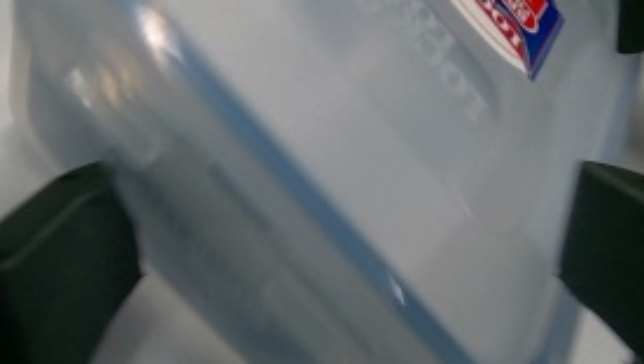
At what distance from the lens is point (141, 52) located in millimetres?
72

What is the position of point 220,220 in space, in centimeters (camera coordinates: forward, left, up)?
(8.4, 1.7, -0.6)

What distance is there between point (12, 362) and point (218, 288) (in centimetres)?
4.7

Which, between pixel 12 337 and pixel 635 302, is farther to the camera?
pixel 635 302

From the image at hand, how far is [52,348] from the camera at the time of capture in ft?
0.237

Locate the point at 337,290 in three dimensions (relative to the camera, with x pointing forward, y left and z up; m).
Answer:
(0.079, -0.002, -0.017)

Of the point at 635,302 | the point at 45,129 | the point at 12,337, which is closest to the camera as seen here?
the point at 12,337

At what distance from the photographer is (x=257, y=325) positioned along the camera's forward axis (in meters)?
0.116

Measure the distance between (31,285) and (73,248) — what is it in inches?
0.45

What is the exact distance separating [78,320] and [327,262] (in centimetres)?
4.1

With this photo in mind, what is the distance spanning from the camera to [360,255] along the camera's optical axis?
0.250 feet

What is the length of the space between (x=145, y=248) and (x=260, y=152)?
44 mm

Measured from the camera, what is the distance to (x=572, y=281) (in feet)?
0.326

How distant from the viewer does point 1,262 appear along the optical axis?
2.55 inches

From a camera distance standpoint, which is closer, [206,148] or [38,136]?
[206,148]

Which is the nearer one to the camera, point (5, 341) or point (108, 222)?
point (5, 341)

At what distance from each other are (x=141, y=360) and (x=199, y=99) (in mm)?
72

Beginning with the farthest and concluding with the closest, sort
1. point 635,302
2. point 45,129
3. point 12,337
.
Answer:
point 45,129, point 635,302, point 12,337

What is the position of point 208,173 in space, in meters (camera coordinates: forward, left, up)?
(0.078, 0.018, 0.001)

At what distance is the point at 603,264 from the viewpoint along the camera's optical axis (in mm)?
92

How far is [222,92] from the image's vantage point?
7.3cm

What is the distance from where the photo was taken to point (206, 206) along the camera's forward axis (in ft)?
0.277
